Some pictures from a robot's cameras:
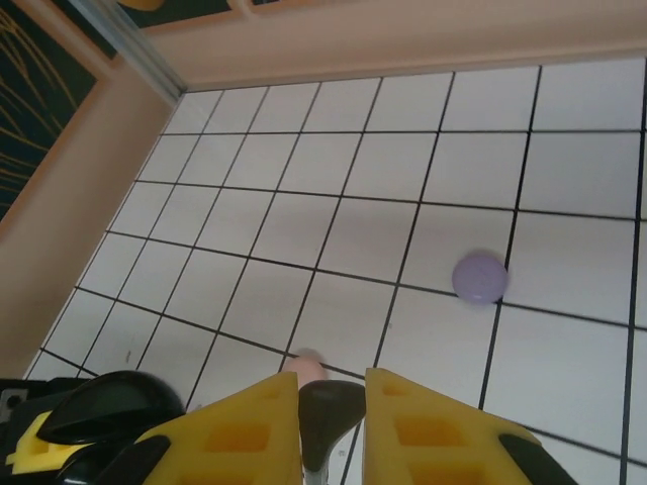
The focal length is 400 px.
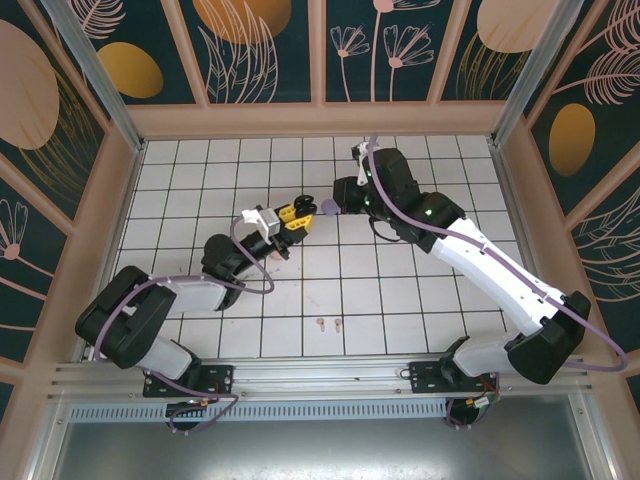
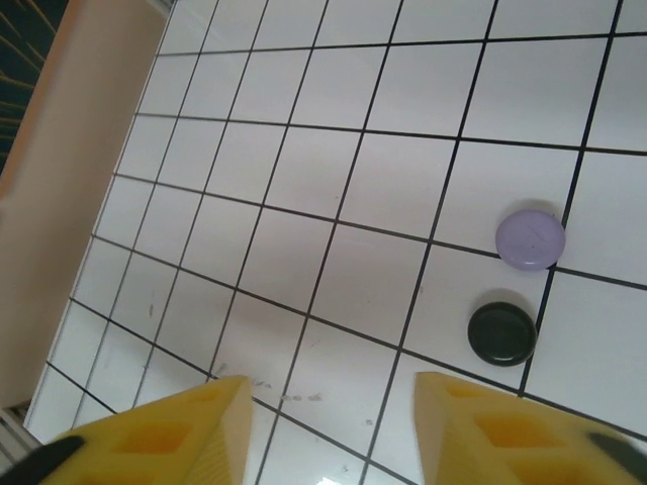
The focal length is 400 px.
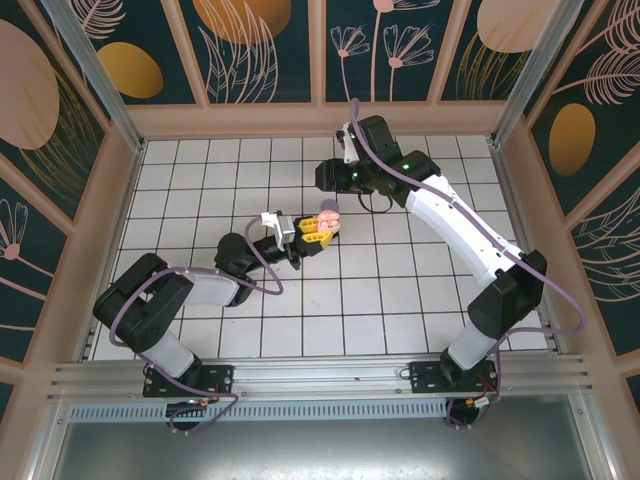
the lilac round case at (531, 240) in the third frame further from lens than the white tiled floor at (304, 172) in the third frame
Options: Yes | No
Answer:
No
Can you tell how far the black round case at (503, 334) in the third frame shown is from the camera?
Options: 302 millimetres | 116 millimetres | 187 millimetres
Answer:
302 millimetres
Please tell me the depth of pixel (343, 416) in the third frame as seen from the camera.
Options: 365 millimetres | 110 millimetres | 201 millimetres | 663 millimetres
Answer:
365 millimetres
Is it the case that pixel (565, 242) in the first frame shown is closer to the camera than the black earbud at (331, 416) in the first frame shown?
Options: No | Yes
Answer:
No
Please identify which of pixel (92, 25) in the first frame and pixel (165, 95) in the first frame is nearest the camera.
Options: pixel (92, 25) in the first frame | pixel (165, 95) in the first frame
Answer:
pixel (92, 25) in the first frame
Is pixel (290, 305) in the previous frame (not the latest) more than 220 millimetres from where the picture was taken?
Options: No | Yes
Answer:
Yes
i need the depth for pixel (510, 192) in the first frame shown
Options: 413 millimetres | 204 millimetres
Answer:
413 millimetres
